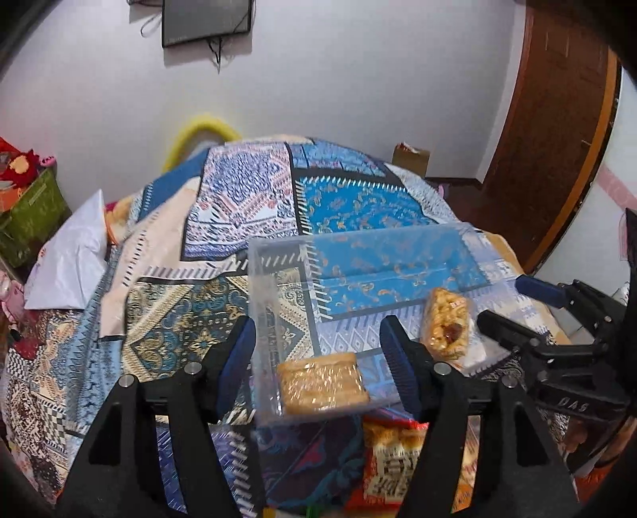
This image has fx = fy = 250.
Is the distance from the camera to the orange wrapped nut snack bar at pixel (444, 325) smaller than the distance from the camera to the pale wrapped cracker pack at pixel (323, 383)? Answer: no
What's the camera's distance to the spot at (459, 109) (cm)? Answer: 125.6 cm
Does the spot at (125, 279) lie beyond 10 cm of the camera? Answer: yes
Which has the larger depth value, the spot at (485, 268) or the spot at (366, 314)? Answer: the spot at (485, 268)
